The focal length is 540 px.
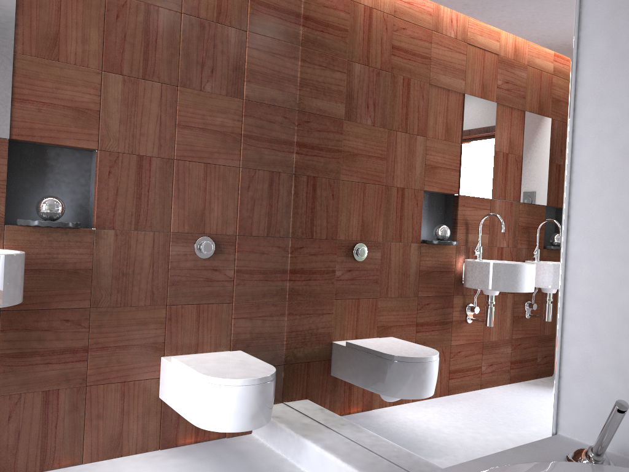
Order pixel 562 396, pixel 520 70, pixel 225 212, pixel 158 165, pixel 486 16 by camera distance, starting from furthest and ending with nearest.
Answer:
pixel 225 212 → pixel 158 165 → pixel 486 16 → pixel 520 70 → pixel 562 396

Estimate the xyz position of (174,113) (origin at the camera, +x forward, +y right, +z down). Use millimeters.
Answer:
(2365, -609, -532)

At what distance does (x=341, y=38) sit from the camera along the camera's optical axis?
2.43 metres

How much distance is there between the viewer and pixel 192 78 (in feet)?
7.88

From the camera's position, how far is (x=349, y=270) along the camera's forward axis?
7.61 feet

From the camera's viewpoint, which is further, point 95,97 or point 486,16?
point 95,97

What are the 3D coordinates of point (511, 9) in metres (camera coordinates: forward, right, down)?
(1.71, 0.62, -0.71)

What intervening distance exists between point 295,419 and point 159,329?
2.43 ft

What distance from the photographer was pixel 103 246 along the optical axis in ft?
7.27

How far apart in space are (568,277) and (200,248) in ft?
4.96

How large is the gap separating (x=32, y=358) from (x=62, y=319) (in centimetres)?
17

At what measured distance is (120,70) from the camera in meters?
2.23

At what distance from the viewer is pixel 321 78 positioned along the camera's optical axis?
8.36 feet

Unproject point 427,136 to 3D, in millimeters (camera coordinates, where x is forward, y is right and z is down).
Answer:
(1980, 412, -363)

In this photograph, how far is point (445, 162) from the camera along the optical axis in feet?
6.25

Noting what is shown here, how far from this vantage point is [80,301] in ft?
7.14

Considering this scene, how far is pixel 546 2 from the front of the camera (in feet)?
5.28

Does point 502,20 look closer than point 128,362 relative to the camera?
Yes

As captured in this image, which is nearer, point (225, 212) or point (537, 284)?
point (537, 284)

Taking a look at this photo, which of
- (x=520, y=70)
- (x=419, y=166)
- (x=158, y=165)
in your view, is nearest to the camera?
(x=520, y=70)

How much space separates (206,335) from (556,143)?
166 centimetres

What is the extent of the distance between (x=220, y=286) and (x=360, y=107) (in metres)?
1.02

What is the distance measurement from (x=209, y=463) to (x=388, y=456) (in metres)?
0.76
